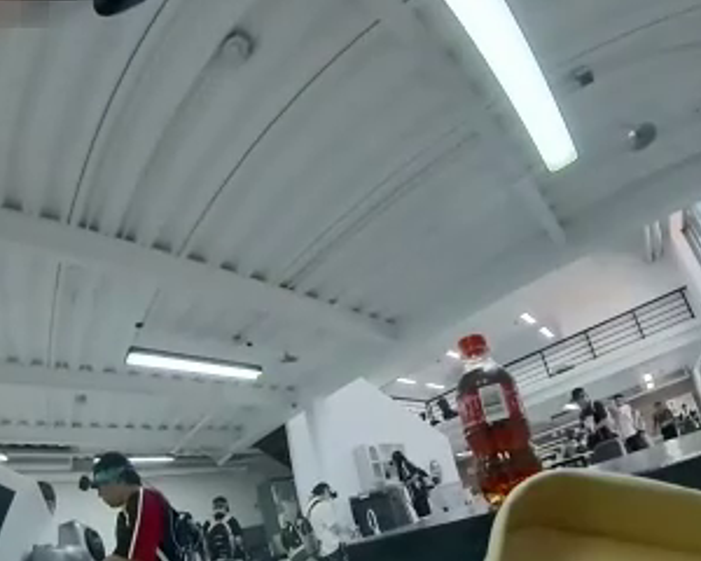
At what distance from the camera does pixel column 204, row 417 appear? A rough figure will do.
455 cm
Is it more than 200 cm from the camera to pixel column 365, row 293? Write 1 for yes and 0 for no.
1
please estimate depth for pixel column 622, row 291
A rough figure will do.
381 cm
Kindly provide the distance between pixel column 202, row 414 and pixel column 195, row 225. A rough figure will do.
320 cm
